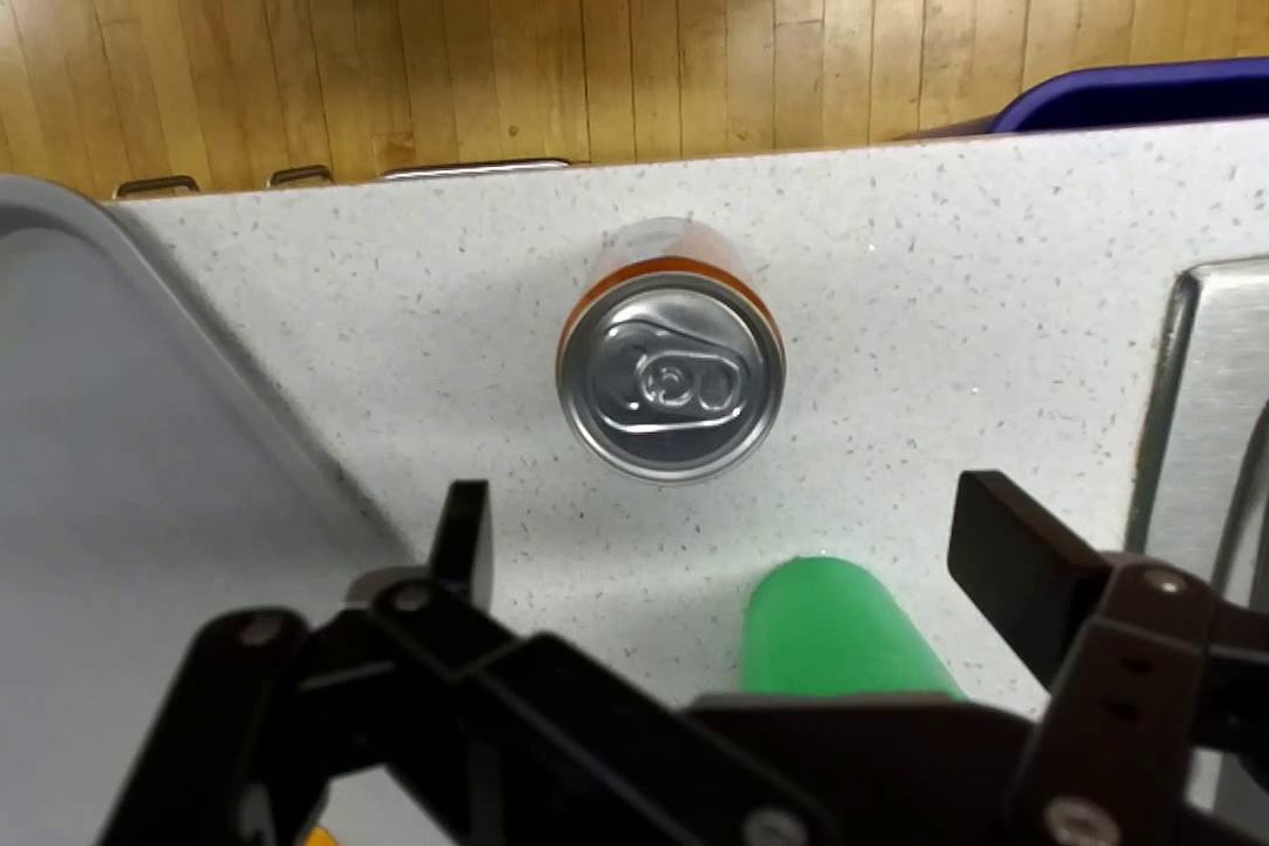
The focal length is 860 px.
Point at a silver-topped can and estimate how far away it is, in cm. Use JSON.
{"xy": [671, 348], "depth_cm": 20.3}
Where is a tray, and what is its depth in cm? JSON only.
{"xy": [69, 495], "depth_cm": 35.3}
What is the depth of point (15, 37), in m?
1.151
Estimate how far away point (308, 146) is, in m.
1.156
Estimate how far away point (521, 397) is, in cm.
32.1
